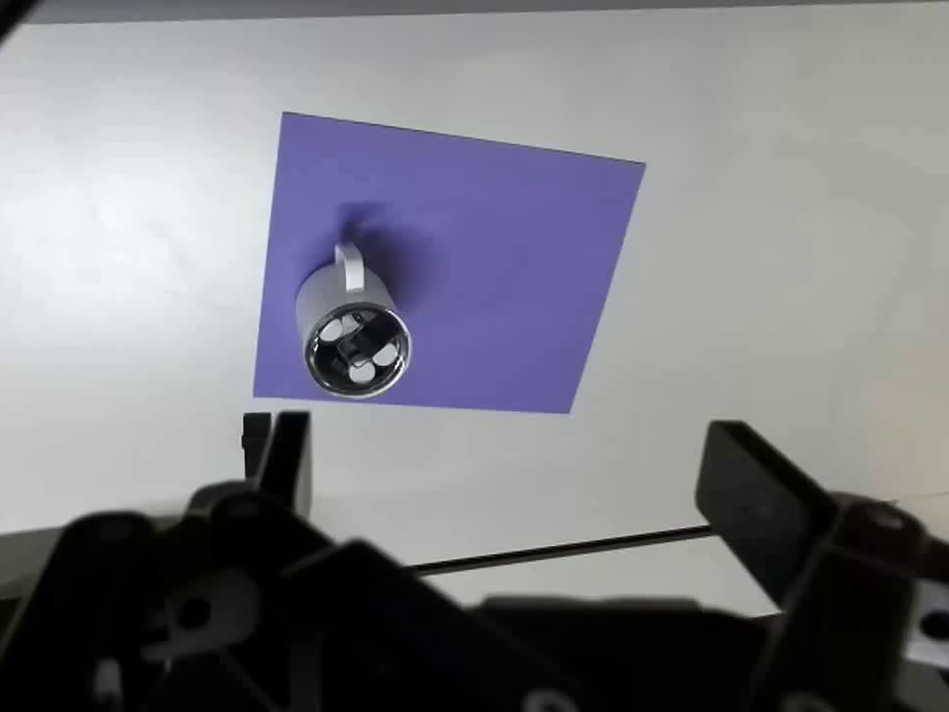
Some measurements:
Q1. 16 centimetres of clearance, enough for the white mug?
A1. yes

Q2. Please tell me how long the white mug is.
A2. 11.6 centimetres

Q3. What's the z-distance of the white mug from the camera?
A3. 58.1 centimetres

